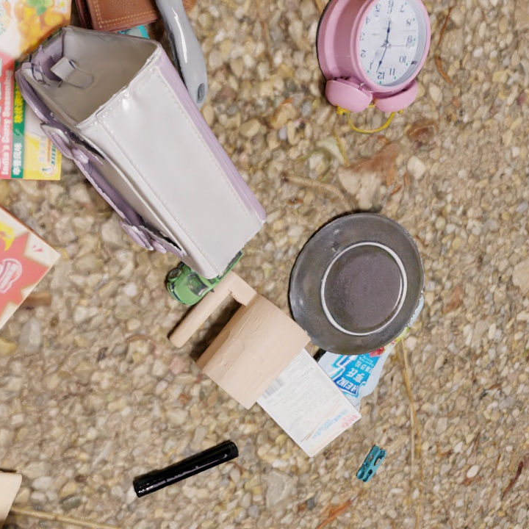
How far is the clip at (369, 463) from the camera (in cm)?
96.0
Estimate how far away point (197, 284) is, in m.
0.693
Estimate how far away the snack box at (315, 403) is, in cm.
82.3
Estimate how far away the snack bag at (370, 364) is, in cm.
86.4
